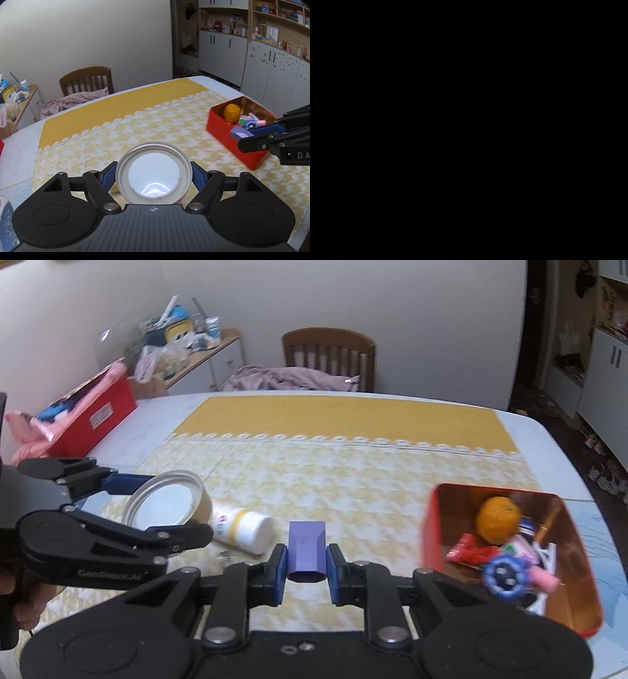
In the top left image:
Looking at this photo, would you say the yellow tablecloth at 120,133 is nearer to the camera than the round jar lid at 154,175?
no
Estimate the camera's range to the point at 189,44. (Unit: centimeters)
273.8
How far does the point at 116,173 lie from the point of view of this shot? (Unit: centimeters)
13.3
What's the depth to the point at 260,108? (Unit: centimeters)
35.9
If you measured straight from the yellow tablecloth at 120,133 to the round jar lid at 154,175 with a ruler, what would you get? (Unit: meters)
0.270
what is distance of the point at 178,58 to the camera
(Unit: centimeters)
299.6
